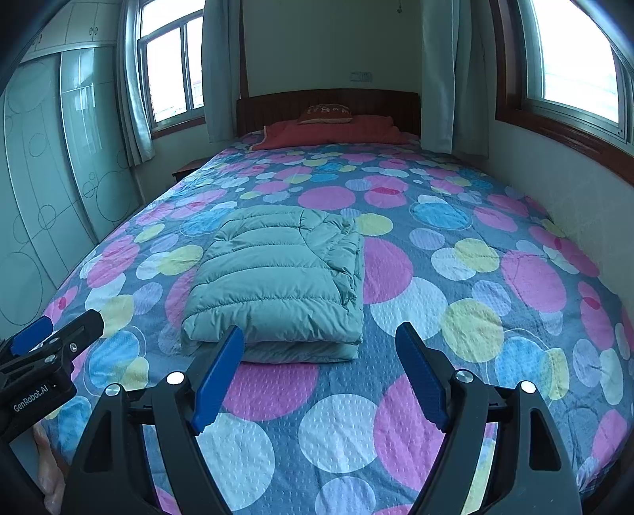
Prompt: How far away from the viewer does the surface at column 293, row 98 sit? A rough figure will do.
Response: Approx. 1.6 m.

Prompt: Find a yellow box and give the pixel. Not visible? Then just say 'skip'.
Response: skip

Prompt: Give the pixel coordinates of a pale green padded jacket. Not visible? Then just say 'skip'.
Response: column 277, row 277

Prompt: Locate a bed and estimate the distance from the camera (m). Not visible? Then just say 'skip'.
Response: column 495, row 277, 0.4 m

Prompt: the surface at column 520, row 336 or the surface at column 304, row 84 nearer to camera
Response: The surface at column 520, row 336.

